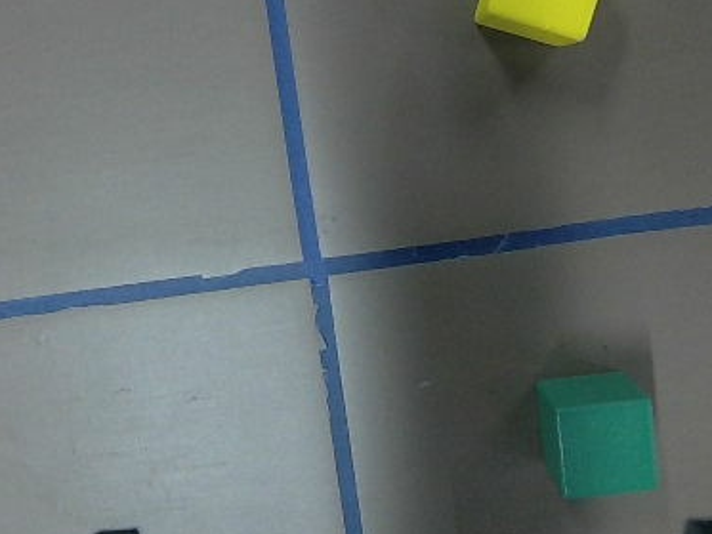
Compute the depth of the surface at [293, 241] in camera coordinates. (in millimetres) 486 mm
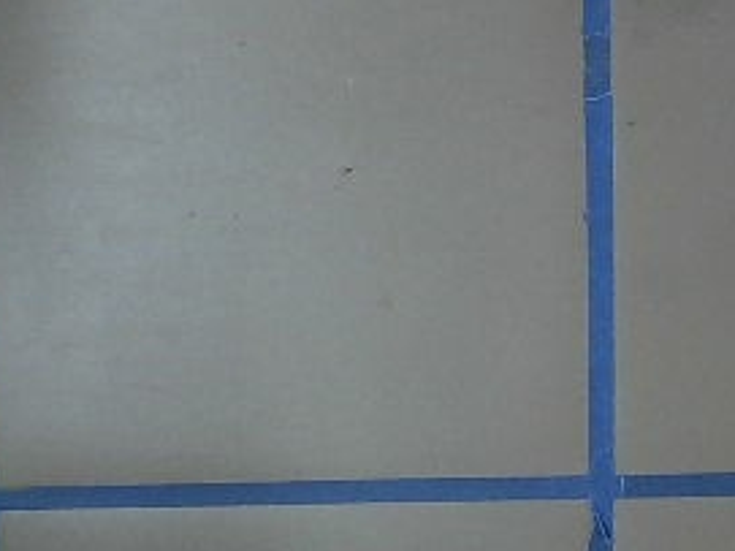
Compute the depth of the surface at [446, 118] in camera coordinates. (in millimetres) 463 mm
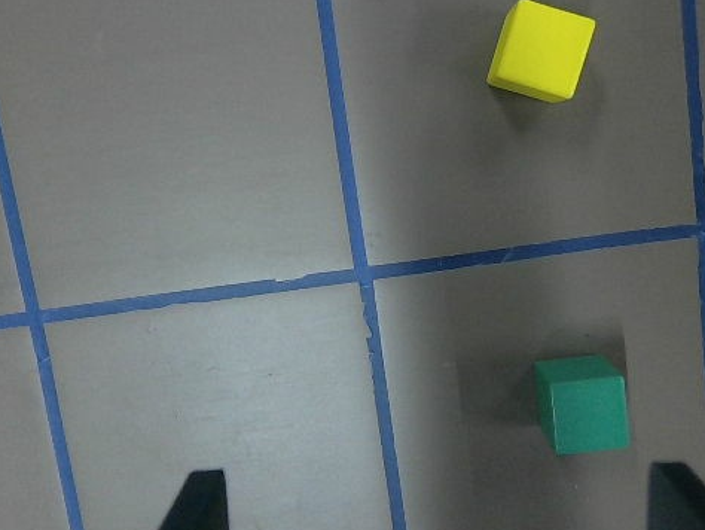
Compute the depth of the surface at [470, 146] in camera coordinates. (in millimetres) 473 mm
